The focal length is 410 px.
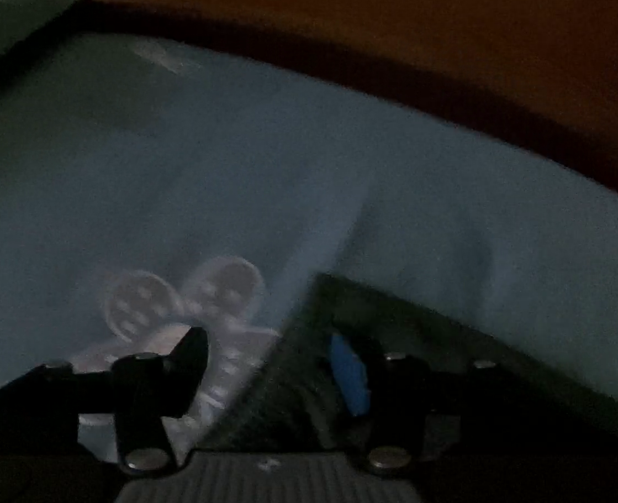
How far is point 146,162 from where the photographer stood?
1.091 ft

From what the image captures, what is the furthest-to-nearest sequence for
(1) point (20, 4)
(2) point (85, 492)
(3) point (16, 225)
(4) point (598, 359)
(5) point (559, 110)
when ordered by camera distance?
(1) point (20, 4), (5) point (559, 110), (3) point (16, 225), (4) point (598, 359), (2) point (85, 492)

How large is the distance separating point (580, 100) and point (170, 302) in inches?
15.60

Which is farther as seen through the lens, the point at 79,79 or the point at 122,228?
the point at 79,79

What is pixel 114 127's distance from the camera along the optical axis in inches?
14.06

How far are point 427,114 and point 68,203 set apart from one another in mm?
353

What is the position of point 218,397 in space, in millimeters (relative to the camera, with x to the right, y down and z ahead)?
(-52, 87, 229)

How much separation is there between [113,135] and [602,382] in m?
0.47

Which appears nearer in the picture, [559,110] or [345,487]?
[345,487]

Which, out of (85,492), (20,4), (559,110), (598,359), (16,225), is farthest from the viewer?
(20,4)

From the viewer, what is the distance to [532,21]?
287 mm

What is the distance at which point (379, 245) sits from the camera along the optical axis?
293 millimetres

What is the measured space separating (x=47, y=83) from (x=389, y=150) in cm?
41.4

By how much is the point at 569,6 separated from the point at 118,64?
49.2cm

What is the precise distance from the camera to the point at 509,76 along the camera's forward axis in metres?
0.33

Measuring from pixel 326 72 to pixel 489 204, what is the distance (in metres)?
0.22

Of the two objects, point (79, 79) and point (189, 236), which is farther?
point (79, 79)

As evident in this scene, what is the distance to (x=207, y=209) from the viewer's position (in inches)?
12.12

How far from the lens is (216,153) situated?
34.1 cm

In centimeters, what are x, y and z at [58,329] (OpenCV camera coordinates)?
(-17.1, 5.6, 24.4)

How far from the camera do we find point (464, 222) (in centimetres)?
31.0

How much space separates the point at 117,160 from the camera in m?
0.33

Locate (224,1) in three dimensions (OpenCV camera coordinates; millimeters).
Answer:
(-91, -287, 404)
